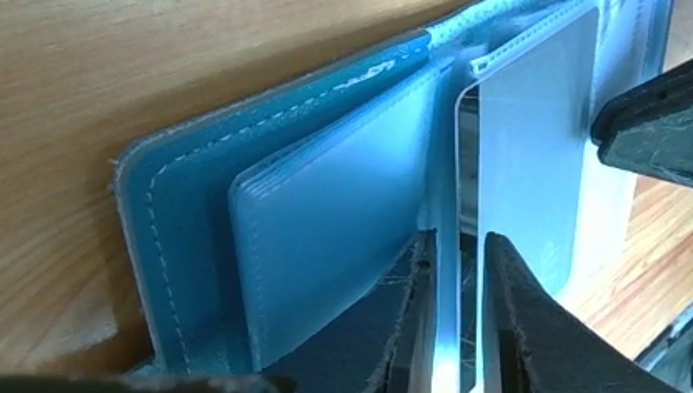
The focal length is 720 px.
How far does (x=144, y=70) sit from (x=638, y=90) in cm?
11.9

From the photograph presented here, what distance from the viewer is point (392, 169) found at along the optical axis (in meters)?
0.132

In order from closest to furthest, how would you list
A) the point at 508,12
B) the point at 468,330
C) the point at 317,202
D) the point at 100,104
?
the point at 100,104, the point at 317,202, the point at 508,12, the point at 468,330

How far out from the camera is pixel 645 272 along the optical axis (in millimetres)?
293

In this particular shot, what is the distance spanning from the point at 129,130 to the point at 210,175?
1.3 centimetres

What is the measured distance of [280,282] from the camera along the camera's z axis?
4.82 inches

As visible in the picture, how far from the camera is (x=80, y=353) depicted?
0.386 feet

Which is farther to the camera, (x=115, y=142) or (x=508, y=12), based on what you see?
(x=508, y=12)

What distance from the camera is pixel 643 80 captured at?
186mm

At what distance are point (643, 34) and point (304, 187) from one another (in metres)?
0.108

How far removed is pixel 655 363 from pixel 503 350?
324 mm

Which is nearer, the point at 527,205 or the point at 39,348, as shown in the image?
the point at 39,348

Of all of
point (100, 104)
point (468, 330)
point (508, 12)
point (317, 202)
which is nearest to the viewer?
point (100, 104)

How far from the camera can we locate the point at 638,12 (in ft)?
0.555

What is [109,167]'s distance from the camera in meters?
0.105

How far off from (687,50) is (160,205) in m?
0.183

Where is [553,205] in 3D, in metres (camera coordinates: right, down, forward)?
(0.053, 0.002, 0.179)

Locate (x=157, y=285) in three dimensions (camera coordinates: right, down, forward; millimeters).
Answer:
(-27, 13, 113)

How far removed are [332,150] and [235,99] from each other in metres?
0.017

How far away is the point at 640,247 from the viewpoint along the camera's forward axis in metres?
0.273

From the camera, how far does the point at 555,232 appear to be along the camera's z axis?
0.187 meters

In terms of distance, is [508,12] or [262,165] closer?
[262,165]

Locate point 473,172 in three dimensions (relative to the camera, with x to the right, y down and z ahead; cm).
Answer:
(2.7, -0.5, 14.7)
